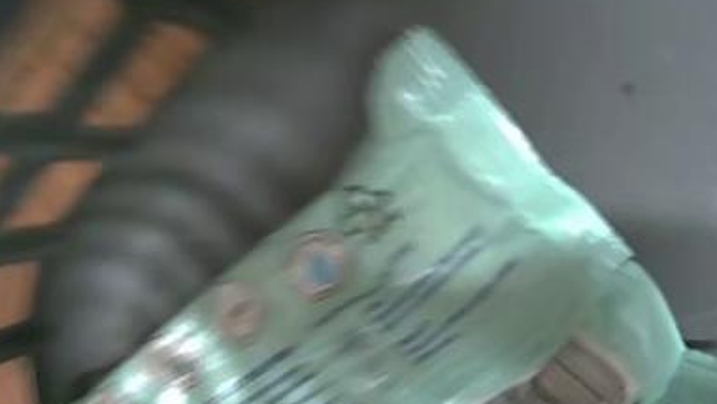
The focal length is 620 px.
Q: Along the camera's viewing axis, how much farther is the spot at pixel (x=4, y=240) than the spot at pixel (x=70, y=10)? (in cm)
A: 3.3 centimeters
